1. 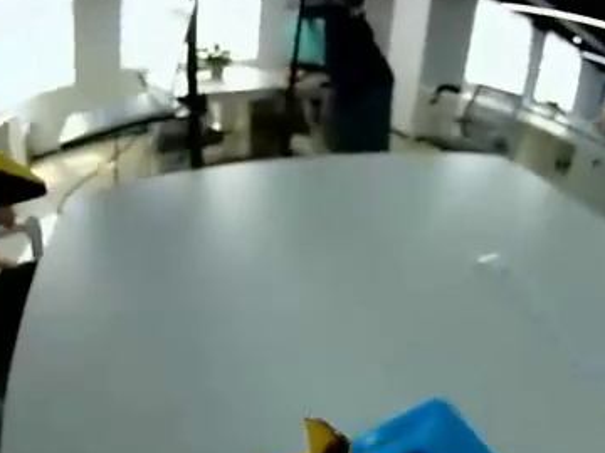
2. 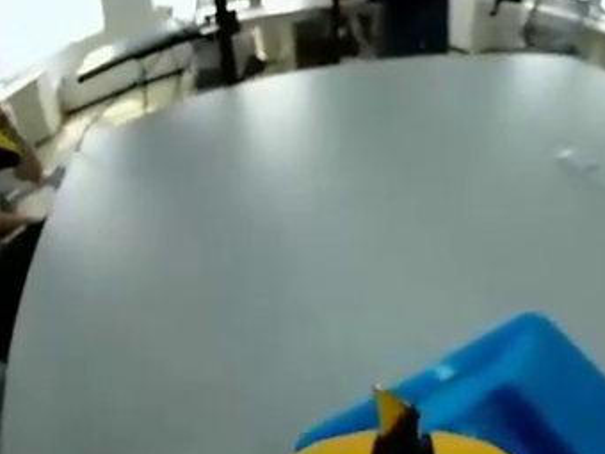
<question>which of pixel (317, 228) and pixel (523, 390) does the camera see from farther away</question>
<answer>pixel (317, 228)</answer>
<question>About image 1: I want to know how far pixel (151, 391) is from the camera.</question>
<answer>0.252 m</answer>
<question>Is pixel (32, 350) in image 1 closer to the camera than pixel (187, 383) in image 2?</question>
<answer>no</answer>
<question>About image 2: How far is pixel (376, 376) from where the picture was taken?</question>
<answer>0.192 m</answer>
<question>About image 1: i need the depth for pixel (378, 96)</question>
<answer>1.881 m</answer>
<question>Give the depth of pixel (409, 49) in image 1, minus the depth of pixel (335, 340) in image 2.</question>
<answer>2.917 m</answer>
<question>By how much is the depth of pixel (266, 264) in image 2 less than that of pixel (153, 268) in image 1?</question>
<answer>0.124 m</answer>
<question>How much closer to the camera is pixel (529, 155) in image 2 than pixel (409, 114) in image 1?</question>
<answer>2.917 m</answer>
